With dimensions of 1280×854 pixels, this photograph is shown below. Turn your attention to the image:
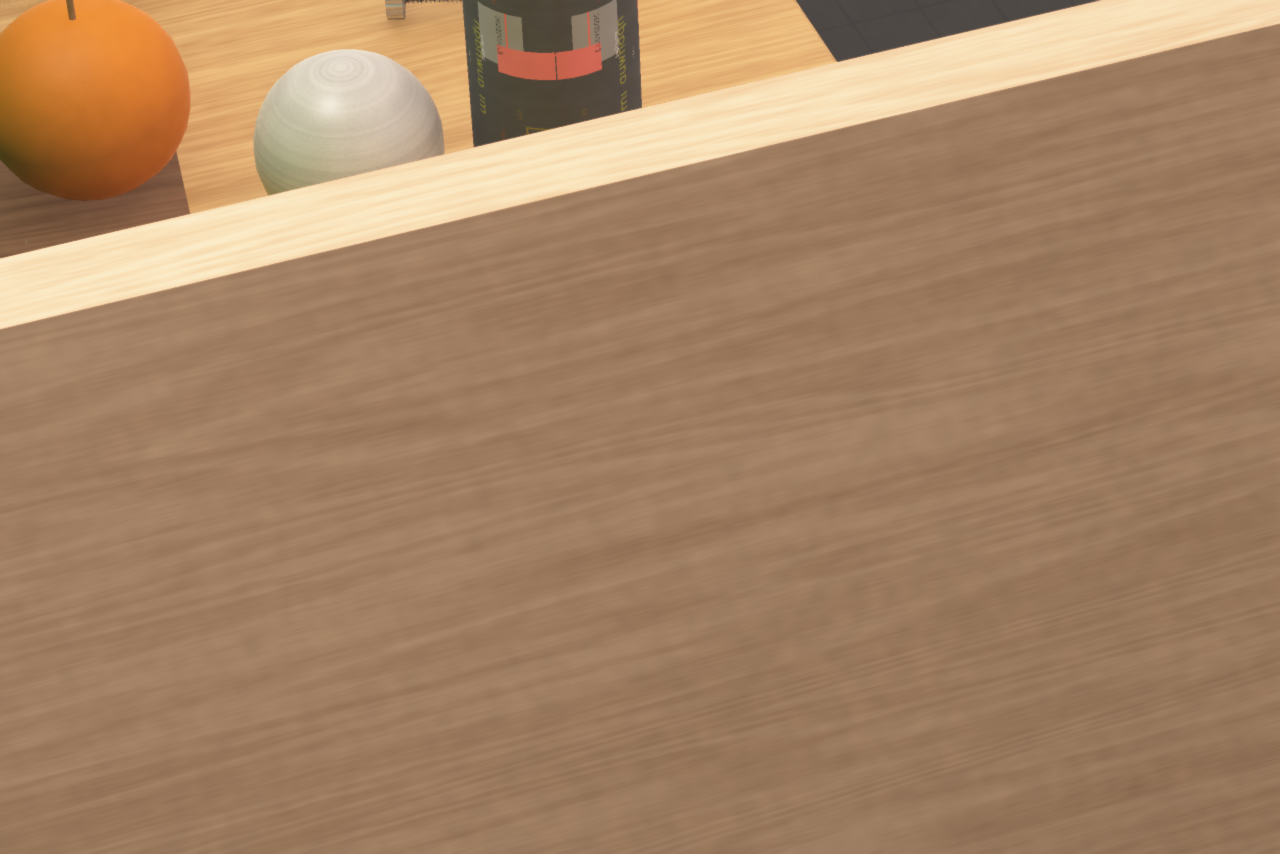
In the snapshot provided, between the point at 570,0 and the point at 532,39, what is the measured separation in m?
0.020

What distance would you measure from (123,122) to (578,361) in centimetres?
61.3

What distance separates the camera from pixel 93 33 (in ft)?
4.300

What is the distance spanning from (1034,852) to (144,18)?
22.98 inches

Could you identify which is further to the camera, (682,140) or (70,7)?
(70,7)

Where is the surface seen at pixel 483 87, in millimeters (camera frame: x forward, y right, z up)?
(1301, -54, 117)

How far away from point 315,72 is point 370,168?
0.130ft

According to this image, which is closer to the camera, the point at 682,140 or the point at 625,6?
the point at 682,140

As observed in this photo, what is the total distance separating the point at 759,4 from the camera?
1429 millimetres

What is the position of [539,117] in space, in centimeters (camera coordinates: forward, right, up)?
(129.6, -3.5, 10.7)

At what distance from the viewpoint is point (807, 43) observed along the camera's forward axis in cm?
140.9

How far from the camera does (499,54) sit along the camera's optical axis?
1.284 meters

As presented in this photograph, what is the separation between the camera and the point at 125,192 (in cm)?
134.0

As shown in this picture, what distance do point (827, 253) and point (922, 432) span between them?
2.25 inches

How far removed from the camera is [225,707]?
2.470ft

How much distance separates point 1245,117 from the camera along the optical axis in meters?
0.745

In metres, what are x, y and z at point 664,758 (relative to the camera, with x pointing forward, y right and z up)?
(0.806, 0.005, -0.071)

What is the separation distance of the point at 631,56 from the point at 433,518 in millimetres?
580

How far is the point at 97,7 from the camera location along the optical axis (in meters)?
1.323

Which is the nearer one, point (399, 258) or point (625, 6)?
point (399, 258)

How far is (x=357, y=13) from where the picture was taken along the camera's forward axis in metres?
1.433
